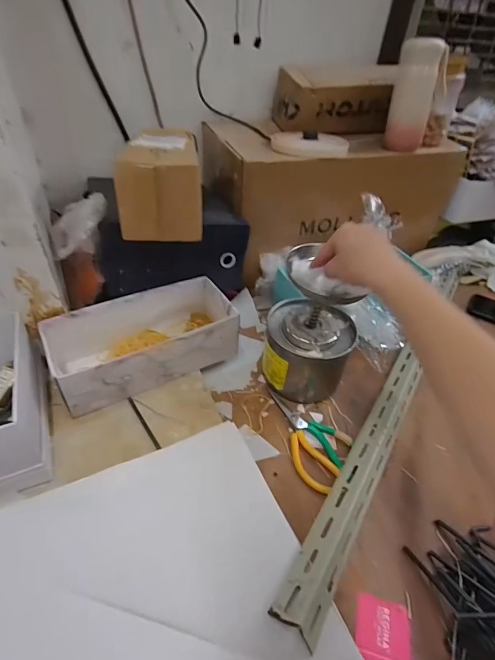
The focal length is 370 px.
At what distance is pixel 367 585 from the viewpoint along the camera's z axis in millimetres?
421

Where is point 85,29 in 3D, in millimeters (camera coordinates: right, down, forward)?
(-268, -499, 618)

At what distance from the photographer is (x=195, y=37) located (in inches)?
27.41

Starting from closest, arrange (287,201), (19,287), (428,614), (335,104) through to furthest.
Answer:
(428,614), (19,287), (335,104), (287,201)

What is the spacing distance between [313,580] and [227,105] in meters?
0.83

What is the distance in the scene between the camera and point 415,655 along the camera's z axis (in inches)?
14.93

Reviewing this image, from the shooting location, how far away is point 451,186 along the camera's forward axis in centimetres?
81.8

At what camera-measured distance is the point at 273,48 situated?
73.0 cm

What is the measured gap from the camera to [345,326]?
597 mm

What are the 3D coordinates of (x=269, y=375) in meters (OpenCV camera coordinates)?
(0.035, 0.074, 0.607)

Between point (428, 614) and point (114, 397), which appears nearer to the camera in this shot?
point (428, 614)

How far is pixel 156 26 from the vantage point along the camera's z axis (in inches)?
25.93

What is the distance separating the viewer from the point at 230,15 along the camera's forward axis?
2.162 ft

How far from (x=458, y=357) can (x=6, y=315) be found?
21.96 inches

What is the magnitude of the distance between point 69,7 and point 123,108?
156mm

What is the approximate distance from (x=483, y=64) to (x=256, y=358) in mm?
994

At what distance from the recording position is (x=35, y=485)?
17.77 inches

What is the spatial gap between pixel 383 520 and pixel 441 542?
74 millimetres

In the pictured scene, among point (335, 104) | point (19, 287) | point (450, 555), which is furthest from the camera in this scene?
point (335, 104)

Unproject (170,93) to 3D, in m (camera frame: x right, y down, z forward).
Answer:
(-0.153, -0.470, 0.741)

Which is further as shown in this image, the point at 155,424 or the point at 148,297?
the point at 148,297

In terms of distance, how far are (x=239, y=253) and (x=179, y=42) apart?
1.364ft

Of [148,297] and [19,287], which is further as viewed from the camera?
[148,297]
